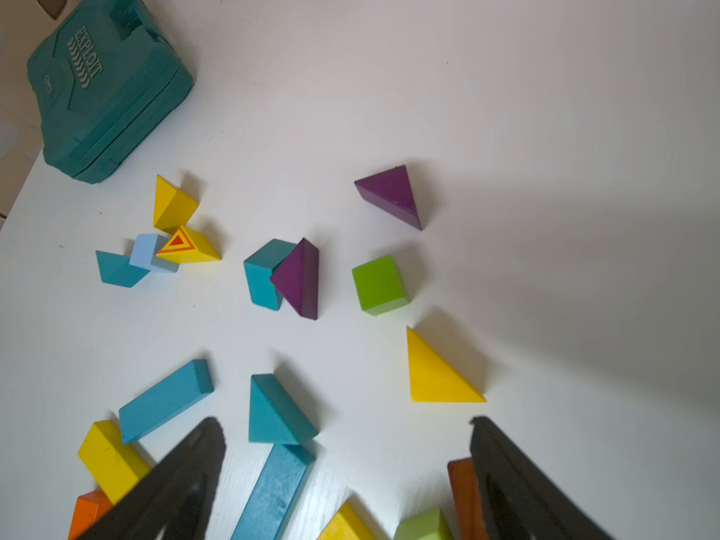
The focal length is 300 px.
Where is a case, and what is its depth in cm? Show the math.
Position in the image: (108, 103)
Opposite edges: (43, 142), (156, 26)
Span in the image = √((156 − 43)² + (142 − 26)²) = 162 px
Real span ≈ 18.8 cm
Distance from the camera = focal length × real span / span in the image = 300 × 18.8 / 162 = 34.8 cm
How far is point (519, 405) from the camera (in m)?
0.188
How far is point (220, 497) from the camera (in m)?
0.235
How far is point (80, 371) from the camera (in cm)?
31.7
